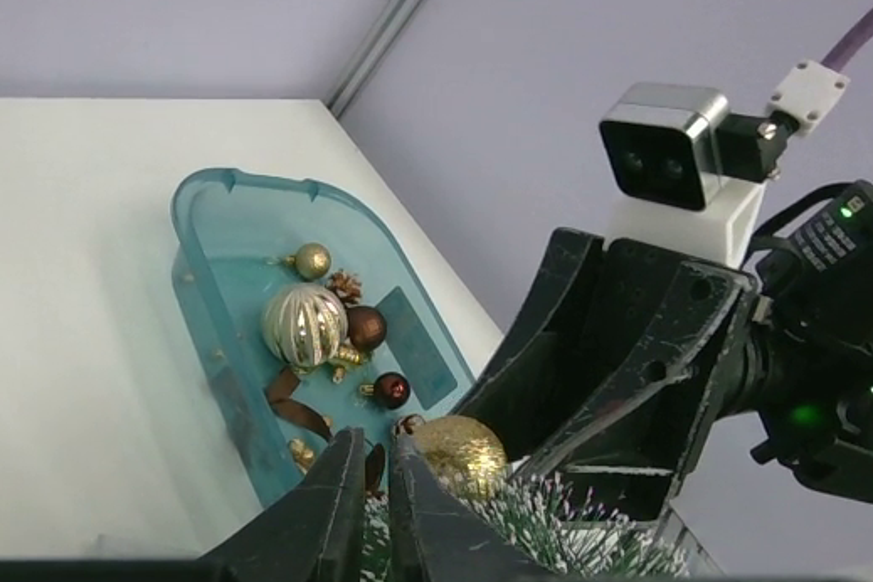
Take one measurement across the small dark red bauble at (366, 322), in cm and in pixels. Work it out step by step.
True span ≈ 4.6 cm
Edge pixels: (366, 306), (366, 352)
Apparent span = 352 - 306 = 46 px
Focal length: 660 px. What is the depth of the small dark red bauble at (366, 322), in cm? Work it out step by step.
Depth = focal length · true span / apparent span = 660 · 4.6 / 46 = 66.0 cm
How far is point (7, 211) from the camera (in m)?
0.527
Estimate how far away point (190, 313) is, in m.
0.544
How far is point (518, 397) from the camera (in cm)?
26.9
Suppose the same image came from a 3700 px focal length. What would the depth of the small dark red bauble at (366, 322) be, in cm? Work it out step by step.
Depth = focal length · true span / apparent span = 3700 · 4.6 / 46 = 370.0 cm
